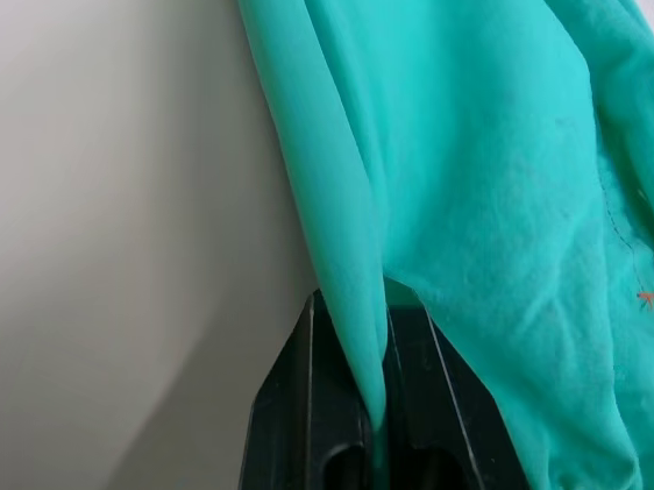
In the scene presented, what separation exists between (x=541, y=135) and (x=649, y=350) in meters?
0.06

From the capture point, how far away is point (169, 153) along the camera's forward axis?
10.1cm

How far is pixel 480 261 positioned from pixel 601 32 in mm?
95

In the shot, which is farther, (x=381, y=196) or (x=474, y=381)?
(x=381, y=196)

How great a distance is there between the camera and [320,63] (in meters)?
0.08

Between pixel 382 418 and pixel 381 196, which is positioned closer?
pixel 382 418

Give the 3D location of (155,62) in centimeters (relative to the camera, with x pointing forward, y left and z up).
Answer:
(10.6, 4.0, 4.3)

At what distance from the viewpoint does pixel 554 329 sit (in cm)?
9.3

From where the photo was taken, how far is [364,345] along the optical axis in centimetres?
6.5

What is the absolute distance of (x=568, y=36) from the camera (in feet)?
0.42

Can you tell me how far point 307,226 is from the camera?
7.4 cm

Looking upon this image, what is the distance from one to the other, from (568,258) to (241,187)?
0.08m

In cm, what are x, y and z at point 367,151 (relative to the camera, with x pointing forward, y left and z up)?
(9.2, -0.8, 1.9)

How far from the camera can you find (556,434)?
9.4cm

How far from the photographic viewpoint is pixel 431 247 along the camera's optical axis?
0.306 feet

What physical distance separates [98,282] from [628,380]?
0.12 metres

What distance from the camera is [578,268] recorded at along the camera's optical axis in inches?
4.09

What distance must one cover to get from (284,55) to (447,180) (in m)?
0.04

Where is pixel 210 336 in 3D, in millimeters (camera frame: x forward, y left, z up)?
(91, 23, -18)

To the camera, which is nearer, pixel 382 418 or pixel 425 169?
pixel 382 418

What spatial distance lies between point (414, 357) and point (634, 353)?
0.08 meters
